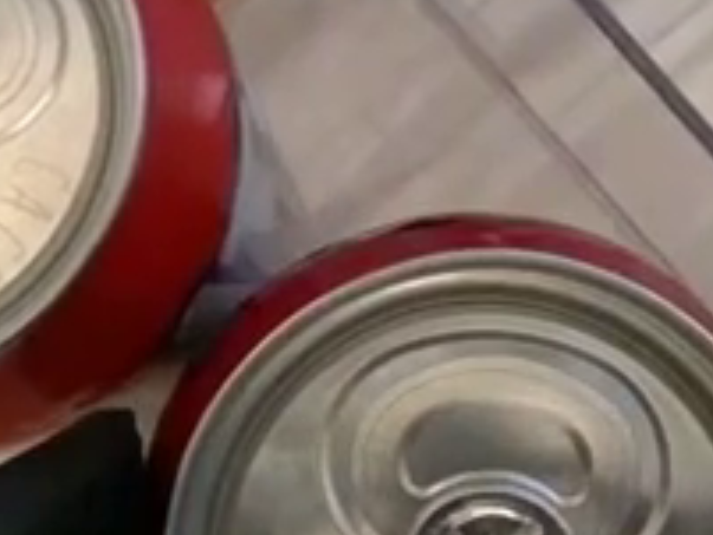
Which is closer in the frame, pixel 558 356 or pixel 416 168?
pixel 558 356

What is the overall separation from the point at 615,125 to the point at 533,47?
0.071 feet

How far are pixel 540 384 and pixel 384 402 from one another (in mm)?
13

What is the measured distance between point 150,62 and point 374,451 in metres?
0.038

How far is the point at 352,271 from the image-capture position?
9.8 cm

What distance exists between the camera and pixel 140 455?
0.107 metres

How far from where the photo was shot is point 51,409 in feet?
0.337

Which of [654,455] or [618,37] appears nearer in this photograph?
[654,455]

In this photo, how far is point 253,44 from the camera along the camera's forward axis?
221mm

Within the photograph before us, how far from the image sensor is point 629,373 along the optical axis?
0.096 metres

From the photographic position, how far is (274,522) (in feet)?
0.313

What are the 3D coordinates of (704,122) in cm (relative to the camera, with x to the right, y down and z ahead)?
(6.6, -2.8, 21.9)

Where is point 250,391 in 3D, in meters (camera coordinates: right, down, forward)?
(-0.009, 0.010, 0.096)

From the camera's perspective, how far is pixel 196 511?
0.095 m

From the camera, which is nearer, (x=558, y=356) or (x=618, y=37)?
(x=558, y=356)

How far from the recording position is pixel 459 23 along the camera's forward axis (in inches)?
8.74

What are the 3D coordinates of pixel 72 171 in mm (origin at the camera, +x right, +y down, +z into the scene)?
(-23, -8, 94)

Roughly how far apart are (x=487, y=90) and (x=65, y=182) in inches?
5.41

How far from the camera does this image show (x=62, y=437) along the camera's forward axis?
0.096m

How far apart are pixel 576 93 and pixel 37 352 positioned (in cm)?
14.7
